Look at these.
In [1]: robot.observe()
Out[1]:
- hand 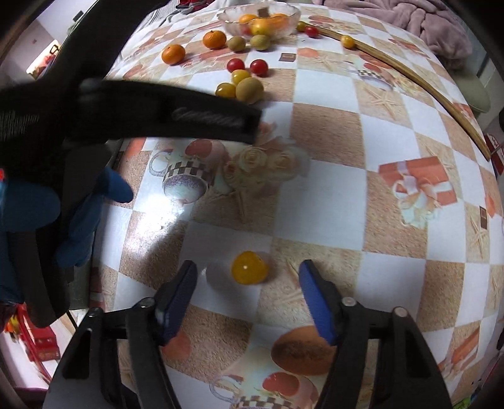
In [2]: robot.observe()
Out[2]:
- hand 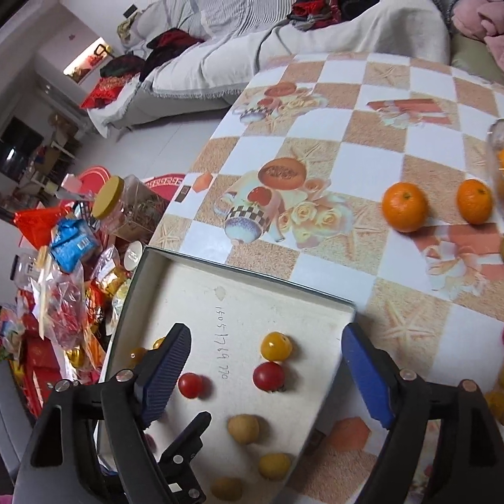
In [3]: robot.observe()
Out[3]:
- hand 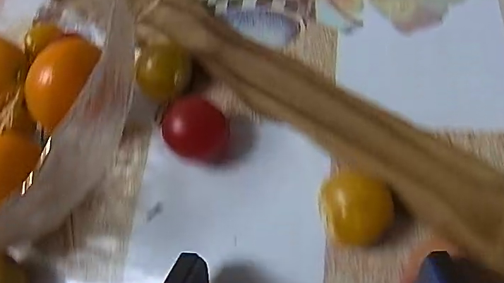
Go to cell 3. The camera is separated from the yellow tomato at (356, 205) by 11.7 centimeters.
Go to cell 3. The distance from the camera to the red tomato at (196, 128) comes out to 13.4 centimeters.
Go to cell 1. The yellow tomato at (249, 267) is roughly 2.2 centimeters across.
